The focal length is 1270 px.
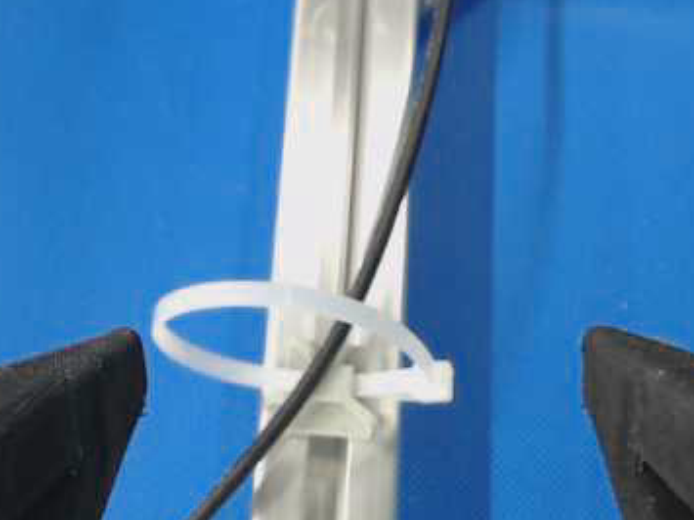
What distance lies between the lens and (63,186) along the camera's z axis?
1.036 ft

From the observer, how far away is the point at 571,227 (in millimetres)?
317

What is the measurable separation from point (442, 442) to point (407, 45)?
0.095 meters

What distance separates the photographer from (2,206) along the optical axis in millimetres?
313

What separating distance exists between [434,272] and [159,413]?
75 mm

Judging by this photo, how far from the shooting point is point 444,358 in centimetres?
30.0

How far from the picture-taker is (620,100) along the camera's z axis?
33.5 cm

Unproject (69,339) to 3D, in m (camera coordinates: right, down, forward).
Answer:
(-0.065, 0.019, 0.297)

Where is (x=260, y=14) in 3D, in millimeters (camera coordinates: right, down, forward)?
(-23, -65, 342)

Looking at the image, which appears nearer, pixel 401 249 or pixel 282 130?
pixel 401 249

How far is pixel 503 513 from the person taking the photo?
0.284 metres

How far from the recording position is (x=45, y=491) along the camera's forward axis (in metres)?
0.130

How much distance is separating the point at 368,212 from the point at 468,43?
7.6 cm

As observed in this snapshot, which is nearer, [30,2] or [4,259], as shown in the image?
[4,259]

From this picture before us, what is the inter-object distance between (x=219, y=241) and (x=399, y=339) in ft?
0.288

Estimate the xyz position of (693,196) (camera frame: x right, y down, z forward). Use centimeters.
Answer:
(8.8, -1.6, 32.2)

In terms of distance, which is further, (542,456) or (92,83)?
(92,83)

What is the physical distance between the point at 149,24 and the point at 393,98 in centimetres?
7.9

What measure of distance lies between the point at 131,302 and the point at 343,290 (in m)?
0.055

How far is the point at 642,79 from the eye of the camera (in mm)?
338

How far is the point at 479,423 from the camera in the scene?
29.3 centimetres
